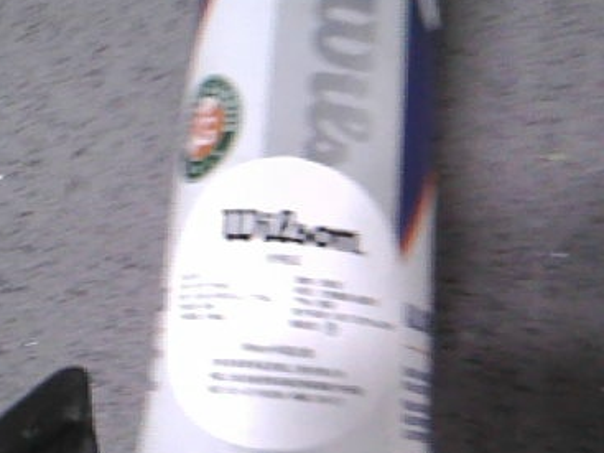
<question>Give me the depth of point (x=302, y=155).</question>
<answer>7.8 in</answer>
<question>Estimate the camera's range to point (x=481, y=242).</question>
<answer>10.5 in</answer>
<question>If I'm looking through this camera, how far away is point (x=394, y=10)?</question>
<answer>8.6 in</answer>
